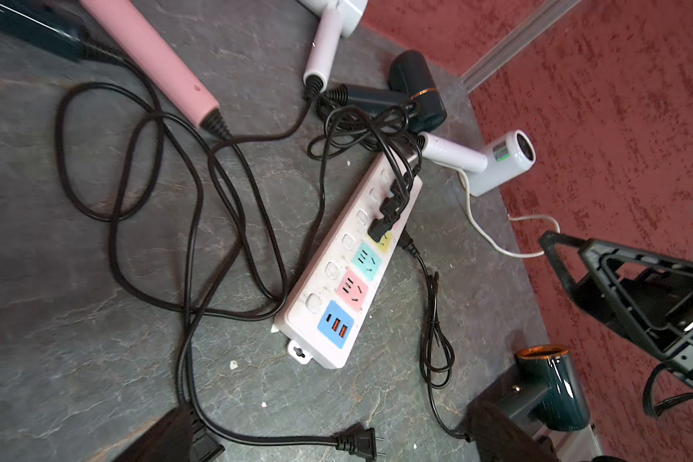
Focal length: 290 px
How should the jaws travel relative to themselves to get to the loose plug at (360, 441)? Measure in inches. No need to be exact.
right 1 in, down 8 in and forward 5 in
